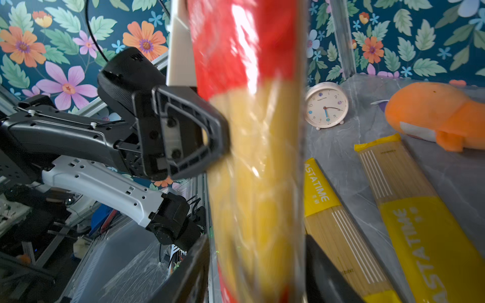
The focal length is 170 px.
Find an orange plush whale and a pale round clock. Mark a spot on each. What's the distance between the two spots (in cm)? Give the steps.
Orange plush whale: at (432, 111), depth ≈ 31.0 cm
Pale round clock: at (325, 98), depth ≈ 48.6 cm
Difference across the image ≈ 13.9 cm
Depth difference = 48.6 - 31.0 = 17.6 cm
Total distance = sqrt(difference across the image^2 + depth difference^2) = sqrt(13.9^2 + 17.6^2) = 22.4 cm
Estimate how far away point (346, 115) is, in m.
0.533
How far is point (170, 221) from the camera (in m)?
0.376
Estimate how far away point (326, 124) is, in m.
0.530
